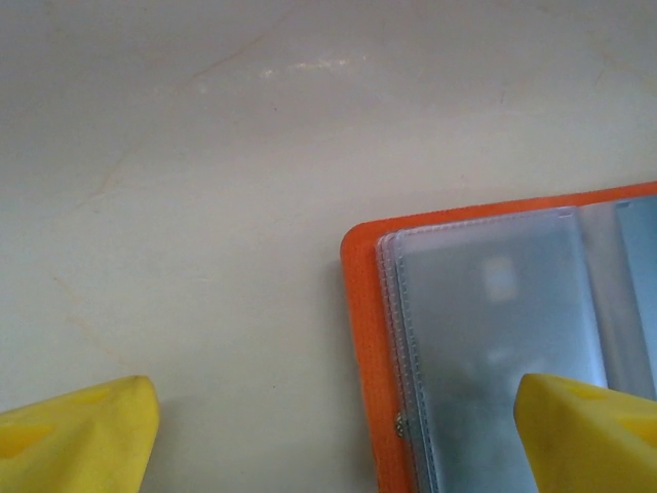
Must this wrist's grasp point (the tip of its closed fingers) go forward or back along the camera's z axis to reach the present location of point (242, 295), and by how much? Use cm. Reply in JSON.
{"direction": "forward", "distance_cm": 1.8}

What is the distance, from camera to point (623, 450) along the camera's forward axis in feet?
0.198

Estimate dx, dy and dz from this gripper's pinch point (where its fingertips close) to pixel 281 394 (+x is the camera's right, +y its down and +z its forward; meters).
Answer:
(-0.015, 0.006, 0.017)

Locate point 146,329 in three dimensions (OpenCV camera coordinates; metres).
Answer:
(-0.049, 0.022, 0.108)

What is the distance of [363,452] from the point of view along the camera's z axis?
0.112 m

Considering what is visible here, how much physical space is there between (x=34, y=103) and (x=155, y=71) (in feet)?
0.109

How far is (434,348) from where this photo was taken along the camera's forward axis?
4.05 inches

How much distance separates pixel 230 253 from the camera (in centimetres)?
11.2

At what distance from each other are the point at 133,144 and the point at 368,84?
6.9 cm

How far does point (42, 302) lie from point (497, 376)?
0.120m

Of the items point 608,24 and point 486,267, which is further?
point 608,24

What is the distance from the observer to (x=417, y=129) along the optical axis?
12.2cm

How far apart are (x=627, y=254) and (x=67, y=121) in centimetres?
16.3

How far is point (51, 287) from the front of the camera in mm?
106

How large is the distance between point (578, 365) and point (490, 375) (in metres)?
0.028

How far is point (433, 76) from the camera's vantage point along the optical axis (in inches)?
4.87

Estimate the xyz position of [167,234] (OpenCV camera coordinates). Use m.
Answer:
(-0.044, -0.003, 0.110)

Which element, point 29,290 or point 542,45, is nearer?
point 29,290

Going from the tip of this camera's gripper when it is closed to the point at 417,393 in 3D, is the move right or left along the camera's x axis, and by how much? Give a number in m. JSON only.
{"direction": "right", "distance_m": 0.020}

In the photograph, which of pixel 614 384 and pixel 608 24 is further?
pixel 608 24

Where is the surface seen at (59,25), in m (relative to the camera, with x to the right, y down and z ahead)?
(-0.075, -0.061, 0.111)

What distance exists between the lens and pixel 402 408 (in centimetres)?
10.2

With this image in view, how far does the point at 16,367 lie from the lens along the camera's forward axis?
103 mm

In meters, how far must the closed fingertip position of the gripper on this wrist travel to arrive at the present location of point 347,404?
0.022

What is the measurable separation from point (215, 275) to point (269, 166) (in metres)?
0.034
